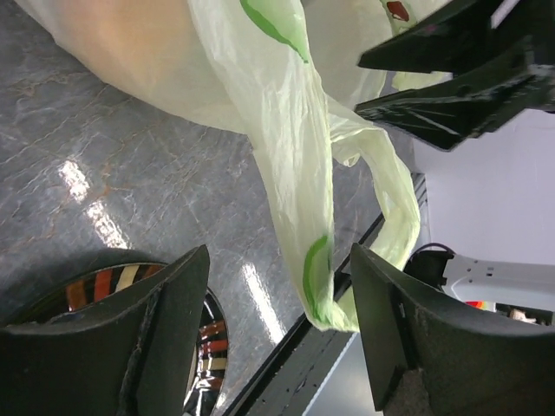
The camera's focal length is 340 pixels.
Range to pixel (141, 319)?
A. 181 mm
B. 78 mm
C. 119 mm

B

Is pixel (193, 292) nearer than 200 mm to the camera or not?
A. Yes
B. No

A

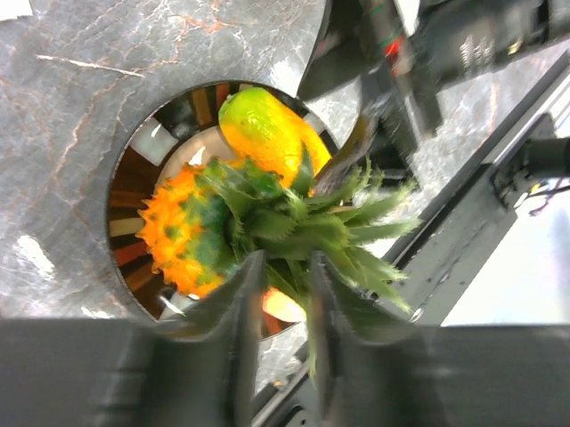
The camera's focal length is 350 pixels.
Range to pixel (392, 257)?
A. 3421 mm
B. 861 mm
C. 1716 mm
D. 432 mm

D

Is pixel (451, 286) nearer than 900 mm to the camera or not?
A. Yes
B. No

A

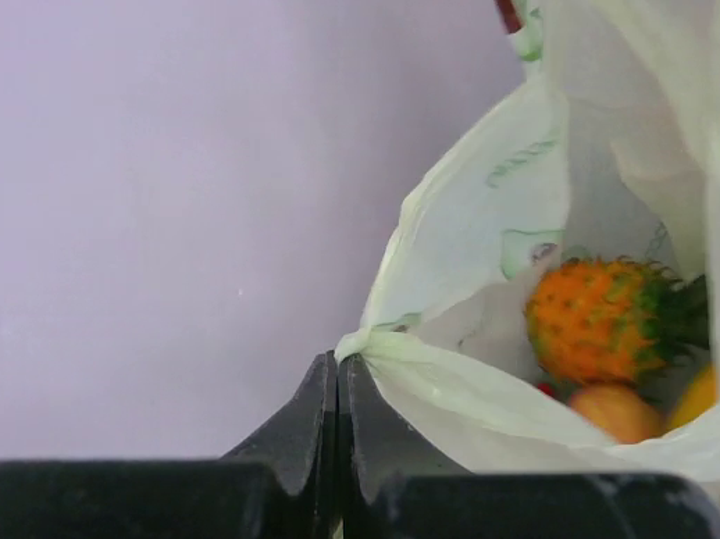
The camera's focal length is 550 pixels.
Range to pixel (325, 18)?
A. 602 mm
B. 869 mm
C. 417 mm
D. 1255 mm

C

Is pixel (81, 59) nearer than 400 mm to the camera or not?
A. Yes
B. No

A

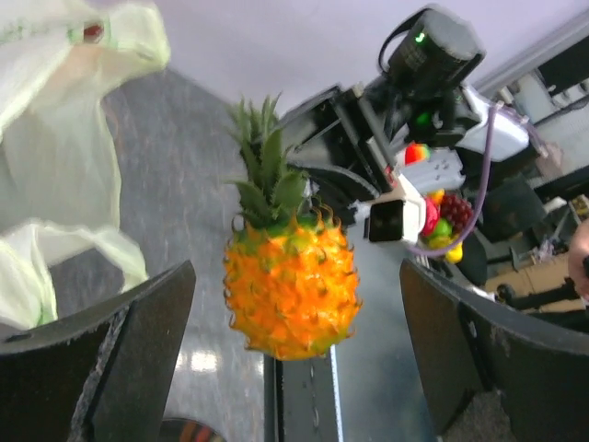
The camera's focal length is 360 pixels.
Range to pixel (492, 346)?
A. 45 mm
B. 79 mm

B

Is pixel (231, 176) nearer than 400 mm to the camera or not?
A. No
B. Yes

A

